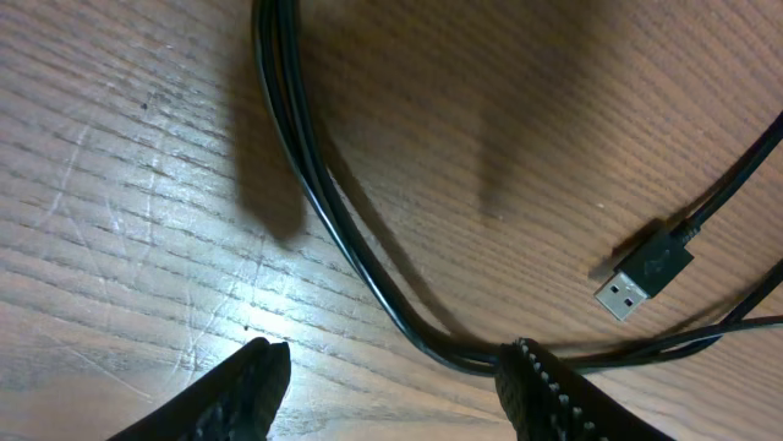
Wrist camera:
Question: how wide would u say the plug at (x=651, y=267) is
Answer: 16 mm.

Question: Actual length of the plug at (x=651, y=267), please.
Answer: 33 mm.

